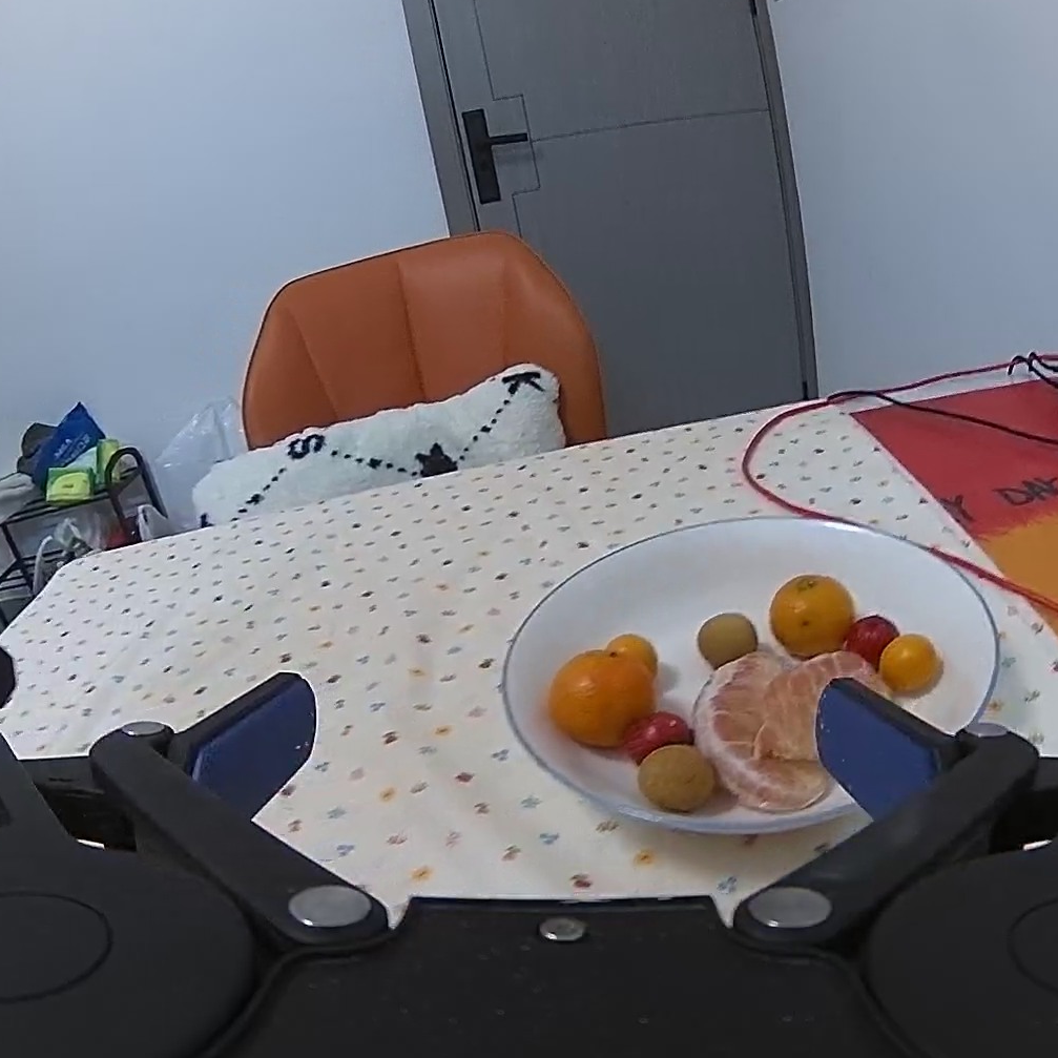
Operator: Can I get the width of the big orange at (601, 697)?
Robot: 4.2 centimetres
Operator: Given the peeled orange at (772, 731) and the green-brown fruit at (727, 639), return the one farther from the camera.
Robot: The green-brown fruit
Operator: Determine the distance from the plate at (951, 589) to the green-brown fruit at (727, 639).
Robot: 10.4 centimetres
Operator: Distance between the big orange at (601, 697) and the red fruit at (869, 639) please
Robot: 12.0 centimetres
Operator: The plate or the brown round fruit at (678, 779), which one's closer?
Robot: The brown round fruit
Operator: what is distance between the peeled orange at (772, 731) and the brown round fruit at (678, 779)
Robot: 3.8 centimetres
